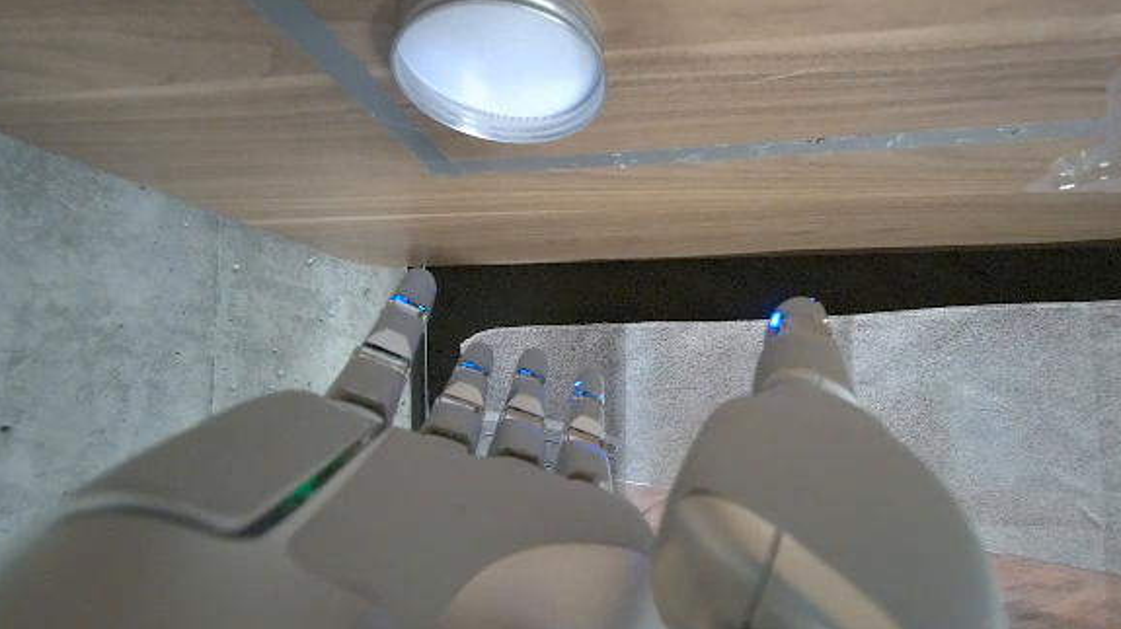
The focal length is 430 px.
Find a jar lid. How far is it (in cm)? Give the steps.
Pixel: (498, 63)
Endpoints: (390, 68), (603, 68)
Size in the image = 603 - 390 = 213 px
Physical size: about 8.5 cm
Depth = focal length * physical size / size in the image = 430 * 8.5 / 213 = 17.2 cm
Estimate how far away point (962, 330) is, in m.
0.42
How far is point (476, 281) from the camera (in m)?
0.54
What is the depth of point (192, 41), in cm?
17.1
